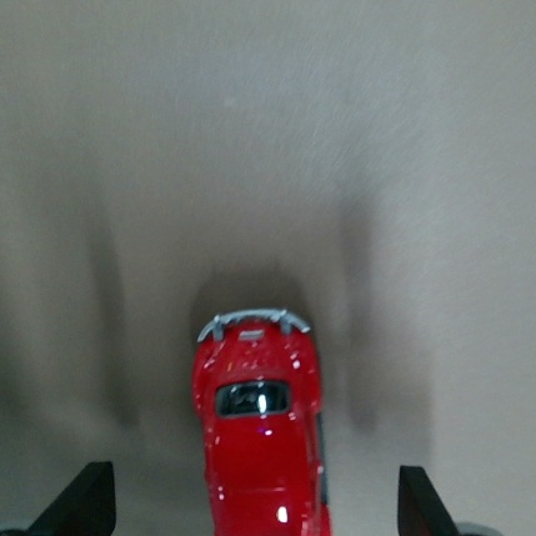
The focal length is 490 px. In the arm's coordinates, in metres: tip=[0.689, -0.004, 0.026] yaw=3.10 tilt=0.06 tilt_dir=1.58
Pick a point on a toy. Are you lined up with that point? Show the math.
Toy: at (258, 400)
Where the gripper would land: (261, 477)
Offset right in the picture ≈ 0.001 m
Offset up in the picture ≈ 0.033 m
Picture right, in the arm's axes = (cos(yaw), sin(yaw)) = (cos(3.10), sin(3.10)) = (-0.999, 0.042)
Picture up, in the arm's axes = (-sin(yaw), cos(yaw)) = (-0.042, -0.999)
Move = offset right × picture right + offset up × picture up = 0.001 × (-0.999, 0.042) + 0.033 × (-0.042, -0.999) = (-0.002, -0.033) m
New position = tip + move = (0.689, -0.004) + (-0.002, -0.033) = (0.687, -0.037) m
Length of the move = √((-0.002)² + (-0.033)²) = 0.033 m
Lined up (within 0.02 m)? 0.033 ≥ 0.02, so no
